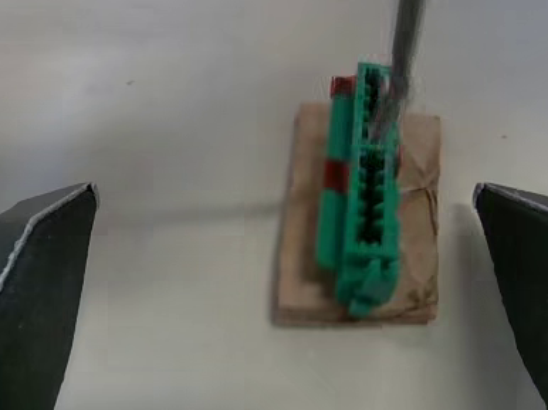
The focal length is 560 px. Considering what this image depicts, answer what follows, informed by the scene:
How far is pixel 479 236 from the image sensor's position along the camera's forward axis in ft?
0.356

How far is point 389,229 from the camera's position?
9.0 centimetres

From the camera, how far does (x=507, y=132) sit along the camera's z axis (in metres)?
0.122

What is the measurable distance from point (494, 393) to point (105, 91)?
10.4 centimetres

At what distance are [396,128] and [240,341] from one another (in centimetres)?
4.6

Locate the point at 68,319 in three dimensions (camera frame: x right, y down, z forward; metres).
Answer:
(-0.030, 0.017, 0.082)

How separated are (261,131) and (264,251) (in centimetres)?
3.0

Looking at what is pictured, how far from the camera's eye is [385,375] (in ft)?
0.312

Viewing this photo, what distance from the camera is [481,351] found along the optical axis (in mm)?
97

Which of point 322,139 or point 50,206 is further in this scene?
point 322,139

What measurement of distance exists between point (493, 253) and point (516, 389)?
23 millimetres

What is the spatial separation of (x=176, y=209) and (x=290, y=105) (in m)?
0.036

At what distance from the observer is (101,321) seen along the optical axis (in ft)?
0.331

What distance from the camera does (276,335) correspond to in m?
0.099

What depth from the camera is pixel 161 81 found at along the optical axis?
134 mm

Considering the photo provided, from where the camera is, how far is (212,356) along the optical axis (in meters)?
0.098

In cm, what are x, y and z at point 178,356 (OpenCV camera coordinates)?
(-1.7, 2.6, 9.8)

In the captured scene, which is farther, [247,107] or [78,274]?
[247,107]

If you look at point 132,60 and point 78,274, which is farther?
point 132,60

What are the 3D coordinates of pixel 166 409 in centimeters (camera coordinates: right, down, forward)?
(-1.8, 3.3, 9.3)
